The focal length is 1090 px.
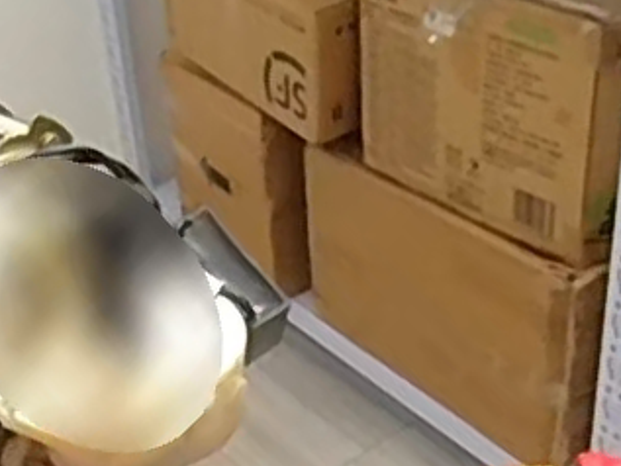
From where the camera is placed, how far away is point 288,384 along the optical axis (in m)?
1.727

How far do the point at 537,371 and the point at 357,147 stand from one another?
14.84 inches

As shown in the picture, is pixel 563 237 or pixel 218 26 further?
pixel 218 26

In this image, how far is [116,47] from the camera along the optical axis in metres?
1.952

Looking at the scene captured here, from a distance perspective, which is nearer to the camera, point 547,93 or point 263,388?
point 547,93

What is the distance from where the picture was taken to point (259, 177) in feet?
5.340

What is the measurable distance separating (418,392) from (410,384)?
0.016 meters

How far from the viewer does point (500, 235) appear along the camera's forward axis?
4.229 feet

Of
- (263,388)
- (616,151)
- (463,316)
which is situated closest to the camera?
(616,151)

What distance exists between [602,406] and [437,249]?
27.2 centimetres

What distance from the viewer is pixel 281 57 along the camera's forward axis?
1.446 meters

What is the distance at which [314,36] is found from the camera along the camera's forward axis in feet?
4.531

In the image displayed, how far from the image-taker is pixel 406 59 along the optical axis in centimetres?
132.4

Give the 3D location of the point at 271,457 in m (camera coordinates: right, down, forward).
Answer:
(-0.057, 0.328, 1.592)

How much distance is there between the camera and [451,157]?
1.311 meters

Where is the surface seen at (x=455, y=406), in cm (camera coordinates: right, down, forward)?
(19.5, 23.3, 147.1)

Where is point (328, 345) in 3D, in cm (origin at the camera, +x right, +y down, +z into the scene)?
(2.7, 17.5, 169.9)

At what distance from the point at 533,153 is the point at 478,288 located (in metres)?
0.200

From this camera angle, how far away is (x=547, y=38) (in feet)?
3.680

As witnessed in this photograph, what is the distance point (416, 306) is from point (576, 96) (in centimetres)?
41.0

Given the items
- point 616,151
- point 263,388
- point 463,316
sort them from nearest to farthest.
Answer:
point 616,151
point 463,316
point 263,388

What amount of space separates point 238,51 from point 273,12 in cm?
12.6

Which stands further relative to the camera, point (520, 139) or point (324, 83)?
point (324, 83)
